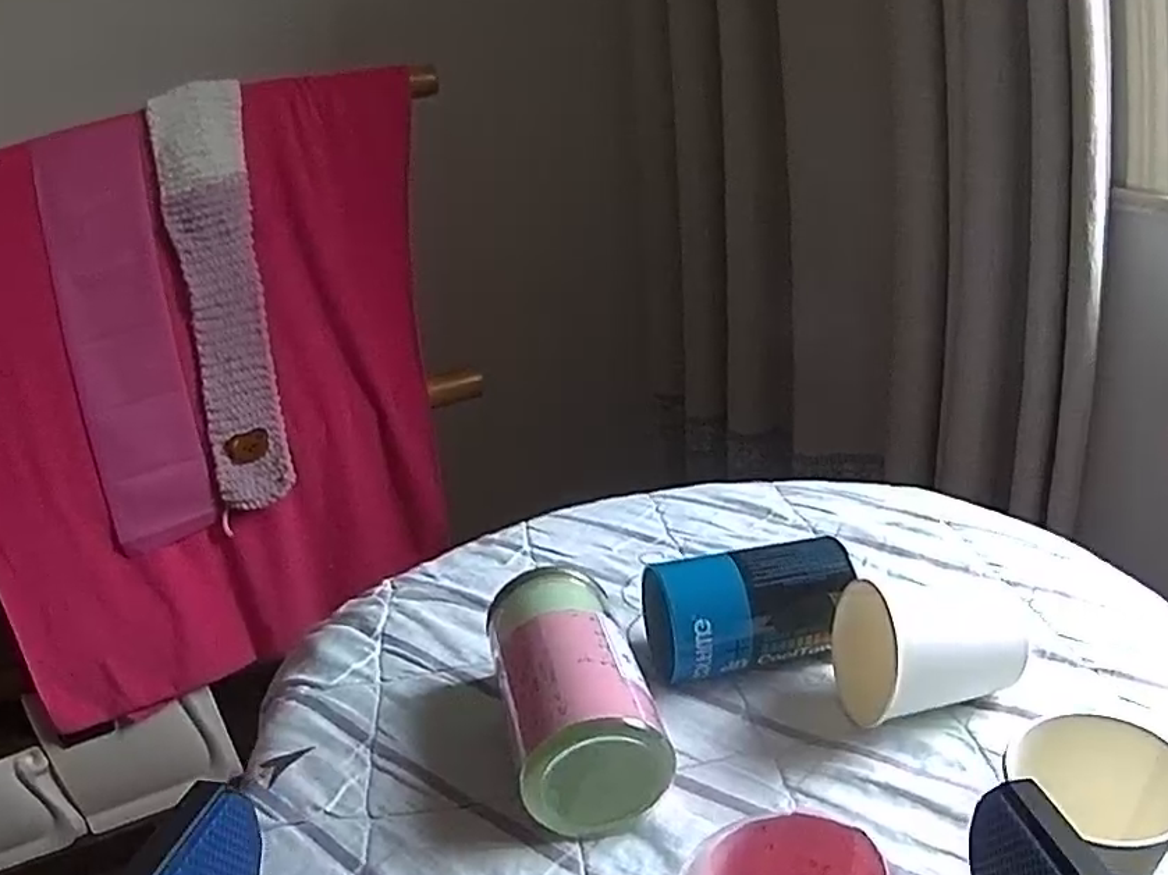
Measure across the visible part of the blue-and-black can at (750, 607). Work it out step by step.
Physical size ≈ 6.0 cm
Edges: (741, 549), (760, 665)
Size in pixels = √((760 - 741)² + (665 - 549)²) = 118 px
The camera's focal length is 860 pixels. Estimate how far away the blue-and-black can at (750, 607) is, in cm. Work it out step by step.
Depth = focal length · physical size / size in pixels = 860 · 6.0 / 118 = 43.7 cm
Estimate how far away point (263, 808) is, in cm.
37.8
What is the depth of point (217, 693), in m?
1.196
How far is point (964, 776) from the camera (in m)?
0.363
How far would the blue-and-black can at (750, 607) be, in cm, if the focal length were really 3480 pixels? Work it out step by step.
Depth = focal length · physical size / size in pixels = 3480 · 6.0 / 118 = 176.9 cm
